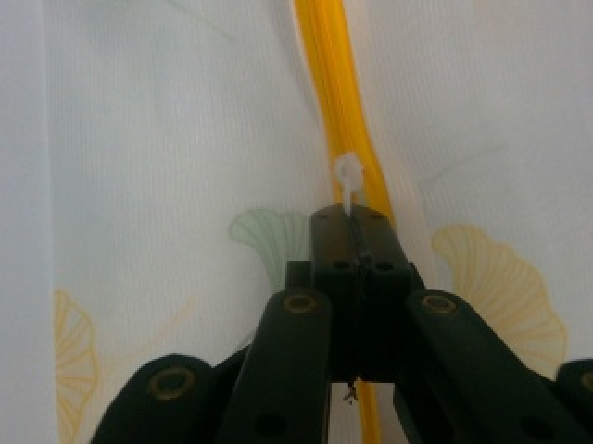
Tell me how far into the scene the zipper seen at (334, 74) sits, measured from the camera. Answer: 13.9 cm
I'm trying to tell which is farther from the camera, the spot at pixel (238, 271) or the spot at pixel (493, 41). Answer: The spot at pixel (493, 41)
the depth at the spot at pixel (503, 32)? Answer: 17.2 cm
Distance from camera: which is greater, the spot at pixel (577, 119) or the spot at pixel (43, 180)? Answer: The spot at pixel (577, 119)
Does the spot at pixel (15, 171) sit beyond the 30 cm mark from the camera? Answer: No
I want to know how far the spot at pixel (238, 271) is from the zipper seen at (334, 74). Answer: 7.4 cm
